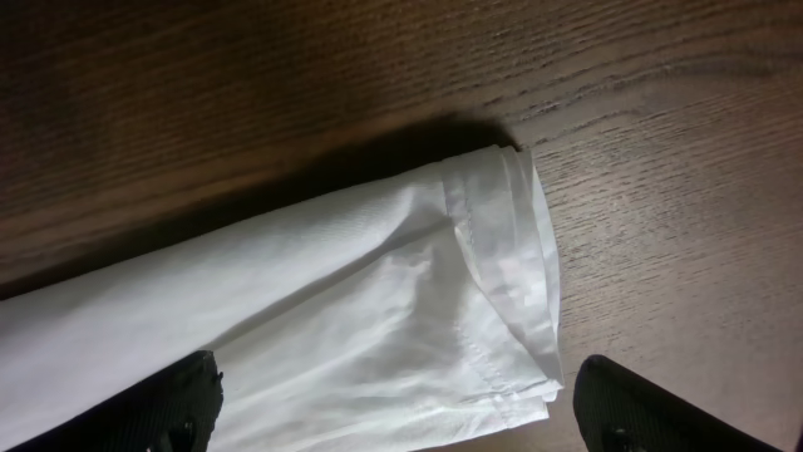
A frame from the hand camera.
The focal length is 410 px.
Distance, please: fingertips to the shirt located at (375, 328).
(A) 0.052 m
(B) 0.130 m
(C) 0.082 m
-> (A)
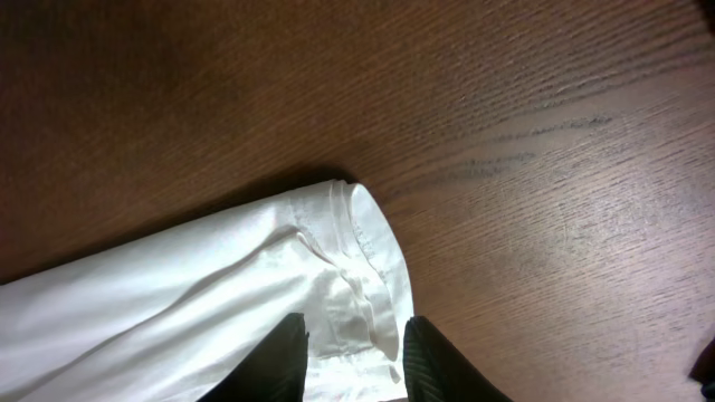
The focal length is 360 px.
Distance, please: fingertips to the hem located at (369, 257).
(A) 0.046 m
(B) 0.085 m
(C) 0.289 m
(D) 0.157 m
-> (B)
